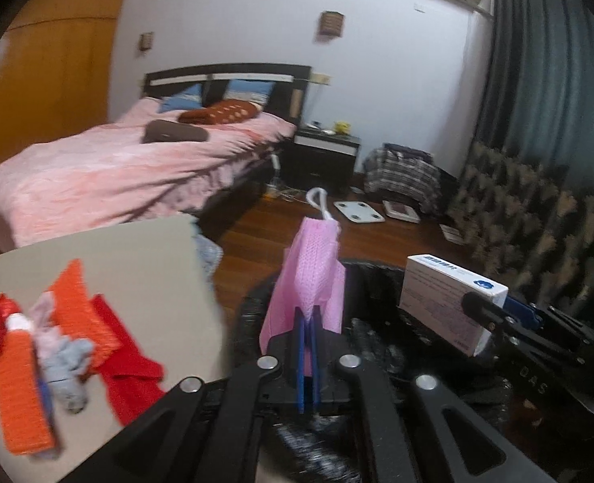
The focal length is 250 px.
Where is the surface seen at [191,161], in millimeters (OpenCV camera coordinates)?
(-420, -319, 881)

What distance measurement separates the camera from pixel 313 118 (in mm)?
1974

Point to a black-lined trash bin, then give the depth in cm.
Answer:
(386, 282), 37.4 cm

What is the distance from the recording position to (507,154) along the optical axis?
1.05 metres

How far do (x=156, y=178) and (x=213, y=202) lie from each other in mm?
361

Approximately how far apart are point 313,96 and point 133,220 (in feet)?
6.02

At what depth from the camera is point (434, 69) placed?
4.856ft

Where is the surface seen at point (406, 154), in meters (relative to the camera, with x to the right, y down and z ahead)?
(0.849, -0.688, 1.724)

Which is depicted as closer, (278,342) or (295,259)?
(278,342)

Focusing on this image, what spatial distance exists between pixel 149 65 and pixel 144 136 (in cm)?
209.4

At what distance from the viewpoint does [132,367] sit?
0.561 ft

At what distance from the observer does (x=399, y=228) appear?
5.387ft

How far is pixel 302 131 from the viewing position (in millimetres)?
1736

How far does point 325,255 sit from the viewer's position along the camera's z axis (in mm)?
129

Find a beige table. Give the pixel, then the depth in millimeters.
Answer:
(145, 258), 326 millimeters

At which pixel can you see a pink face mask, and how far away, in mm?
[312, 274], 123 mm

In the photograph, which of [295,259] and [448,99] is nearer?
[295,259]

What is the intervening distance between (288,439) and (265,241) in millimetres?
1189

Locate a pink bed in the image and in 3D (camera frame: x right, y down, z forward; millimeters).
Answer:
(125, 169), at (-552, -235, 628)

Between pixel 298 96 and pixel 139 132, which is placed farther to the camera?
pixel 298 96

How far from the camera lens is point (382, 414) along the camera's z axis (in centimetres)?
5.1
